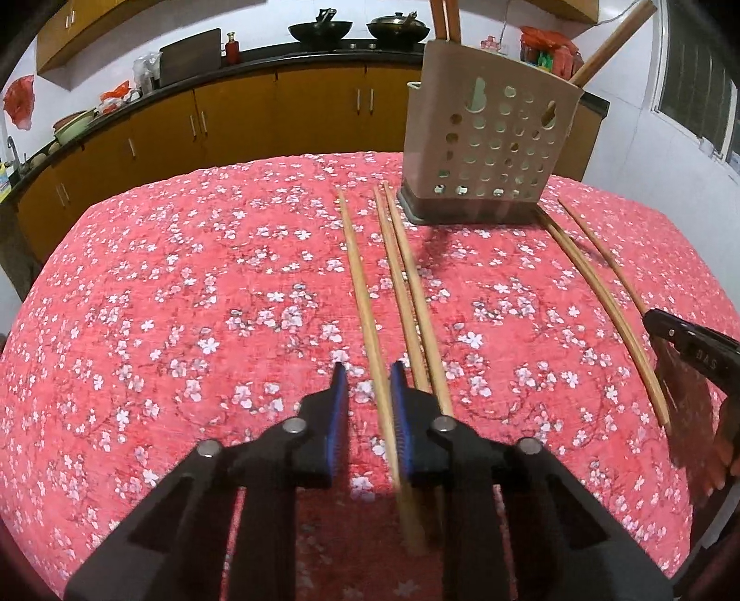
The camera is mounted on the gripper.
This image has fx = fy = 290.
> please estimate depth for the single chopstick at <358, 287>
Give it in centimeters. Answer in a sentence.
The single chopstick at <358, 287> lies at roughly 17 cm from the camera.
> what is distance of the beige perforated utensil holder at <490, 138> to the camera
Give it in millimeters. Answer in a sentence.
In camera coordinates, the beige perforated utensil holder at <490, 138> has a depth of 165 mm.
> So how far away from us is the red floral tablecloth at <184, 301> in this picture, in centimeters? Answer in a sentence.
The camera sees the red floral tablecloth at <184, 301> at a depth of 16 cm.
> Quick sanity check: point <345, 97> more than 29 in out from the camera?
Yes.
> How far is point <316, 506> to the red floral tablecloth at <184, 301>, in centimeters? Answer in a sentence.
The segment joining point <316, 506> and the red floral tablecloth at <184, 301> has a length of 15 cm.
